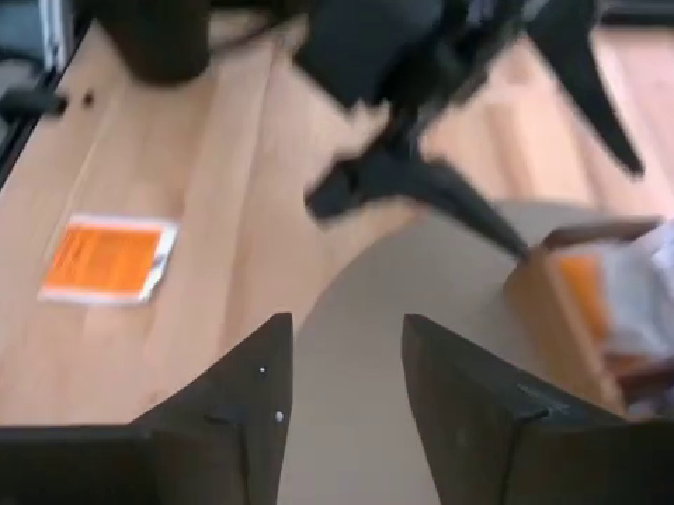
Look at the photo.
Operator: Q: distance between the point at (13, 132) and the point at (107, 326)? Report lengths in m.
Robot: 0.218 metres.
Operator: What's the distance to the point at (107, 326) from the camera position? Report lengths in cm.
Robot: 29.0 centimetres.
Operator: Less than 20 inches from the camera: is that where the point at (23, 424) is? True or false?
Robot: True.
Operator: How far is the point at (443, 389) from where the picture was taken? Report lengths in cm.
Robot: 8.4 centimetres.
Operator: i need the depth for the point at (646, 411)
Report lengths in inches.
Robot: 8.9 inches.
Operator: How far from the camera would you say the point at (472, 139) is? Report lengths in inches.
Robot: 15.7 inches.
